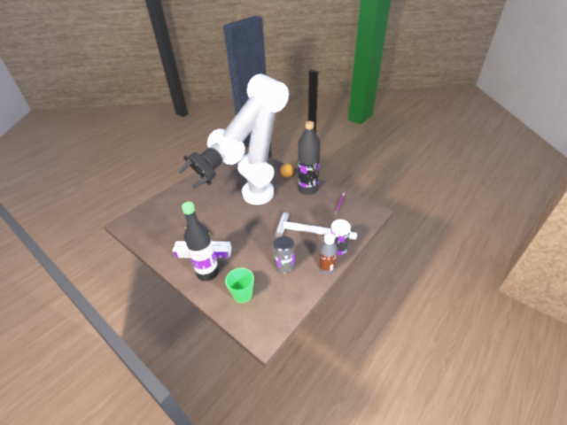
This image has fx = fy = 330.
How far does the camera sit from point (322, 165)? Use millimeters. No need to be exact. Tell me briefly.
Roughly 2913 millimeters from the viewpoint.
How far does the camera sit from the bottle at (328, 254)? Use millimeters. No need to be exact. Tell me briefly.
Roughly 1040 millimeters from the viewpoint.
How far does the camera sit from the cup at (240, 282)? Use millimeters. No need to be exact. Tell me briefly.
Roughly 1063 millimeters from the viewpoint.
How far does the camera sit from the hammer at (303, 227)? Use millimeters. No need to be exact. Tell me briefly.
Roughly 1239 millimeters from the viewpoint.
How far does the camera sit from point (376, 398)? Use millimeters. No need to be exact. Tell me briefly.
Roughly 1514 millimeters from the viewpoint.
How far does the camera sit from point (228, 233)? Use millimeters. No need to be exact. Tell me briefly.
Roughly 1262 millimeters from the viewpoint.
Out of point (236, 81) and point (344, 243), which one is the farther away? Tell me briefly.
Point (236, 81) is further away.
